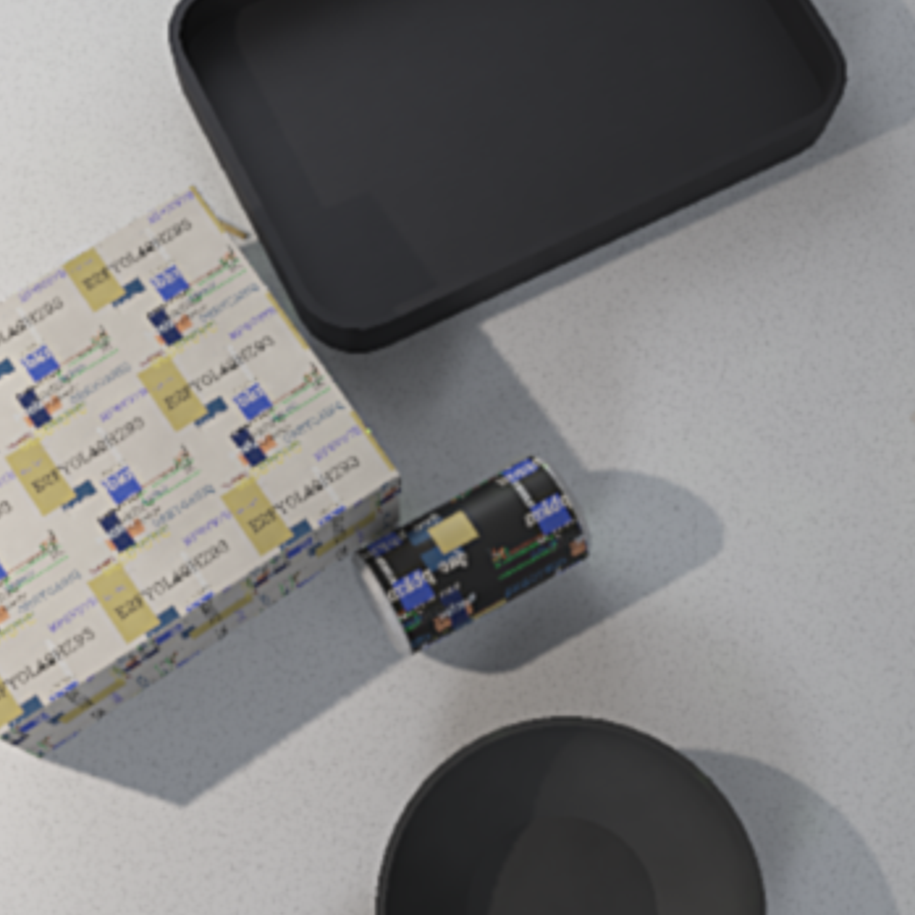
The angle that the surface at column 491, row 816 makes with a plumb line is 60 deg.
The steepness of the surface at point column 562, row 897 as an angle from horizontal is 0 deg.
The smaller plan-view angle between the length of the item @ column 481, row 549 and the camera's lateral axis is 30 deg.
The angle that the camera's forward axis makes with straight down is 17 deg.
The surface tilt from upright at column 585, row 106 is 90 deg.
